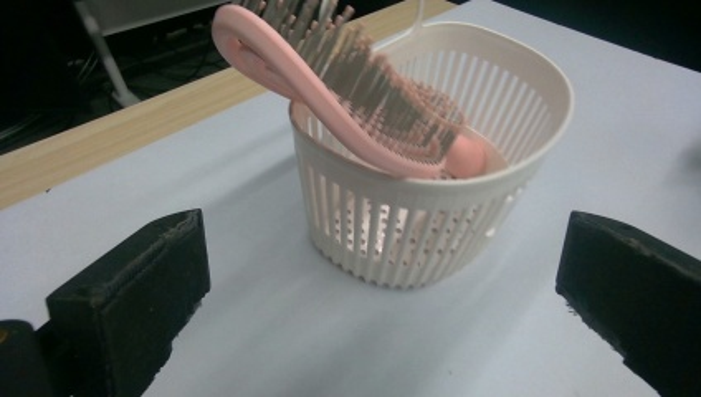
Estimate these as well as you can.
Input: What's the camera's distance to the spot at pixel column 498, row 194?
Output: roughly 0.159 m
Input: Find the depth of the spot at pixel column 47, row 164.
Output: roughly 0.304 m
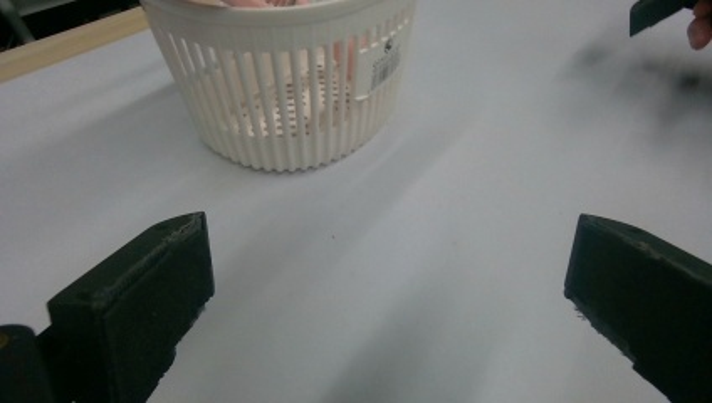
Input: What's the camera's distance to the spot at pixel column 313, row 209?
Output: roughly 0.211 m
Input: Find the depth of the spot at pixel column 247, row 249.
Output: roughly 0.192 m
